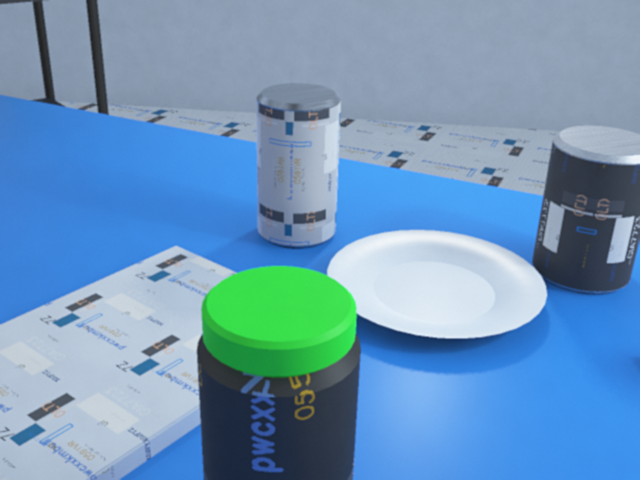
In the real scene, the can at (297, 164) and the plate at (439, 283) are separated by 14.1 centimeters, point to point.
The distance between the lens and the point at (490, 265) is 58.8 centimeters.
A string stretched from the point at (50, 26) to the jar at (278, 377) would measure 321.8 centimeters.
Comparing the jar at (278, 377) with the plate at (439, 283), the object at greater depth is the plate.
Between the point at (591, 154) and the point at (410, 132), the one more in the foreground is the point at (591, 154).
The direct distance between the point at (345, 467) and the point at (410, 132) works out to 281.3 centimeters.
